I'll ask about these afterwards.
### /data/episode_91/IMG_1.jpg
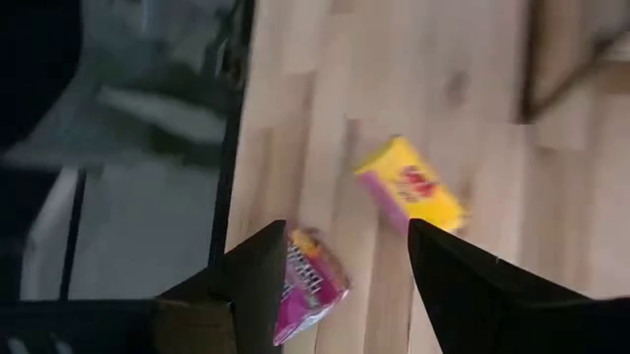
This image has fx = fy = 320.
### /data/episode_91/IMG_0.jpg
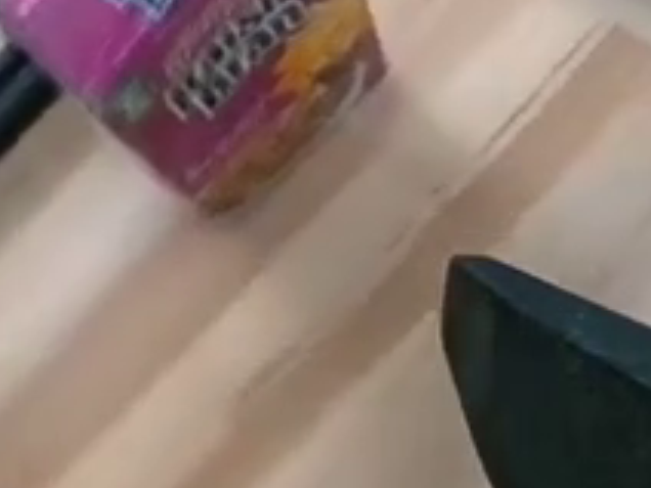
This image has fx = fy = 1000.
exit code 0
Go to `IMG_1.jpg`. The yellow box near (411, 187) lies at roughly 20.8 centimeters from the camera.
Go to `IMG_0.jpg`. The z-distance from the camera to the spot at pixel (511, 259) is 31.0 centimeters.
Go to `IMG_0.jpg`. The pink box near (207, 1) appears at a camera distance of 21.7 centimeters.
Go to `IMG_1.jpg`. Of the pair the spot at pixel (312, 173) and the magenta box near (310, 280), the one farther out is the spot at pixel (312, 173).
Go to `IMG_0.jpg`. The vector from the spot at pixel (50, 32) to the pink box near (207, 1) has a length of 3.6 centimeters.
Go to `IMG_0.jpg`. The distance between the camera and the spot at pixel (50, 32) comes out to 21.1 centimeters.
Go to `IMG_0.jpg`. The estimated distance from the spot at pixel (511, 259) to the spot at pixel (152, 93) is 13.0 centimeters.
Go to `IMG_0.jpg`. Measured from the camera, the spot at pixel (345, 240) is 31.9 centimeters away.
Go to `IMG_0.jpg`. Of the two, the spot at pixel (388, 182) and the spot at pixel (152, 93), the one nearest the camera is the spot at pixel (152, 93).
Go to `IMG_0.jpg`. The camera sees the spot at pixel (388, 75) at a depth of 32.8 centimeters.
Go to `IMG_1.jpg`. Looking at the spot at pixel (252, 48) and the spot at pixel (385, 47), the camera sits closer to the spot at pixel (385, 47).
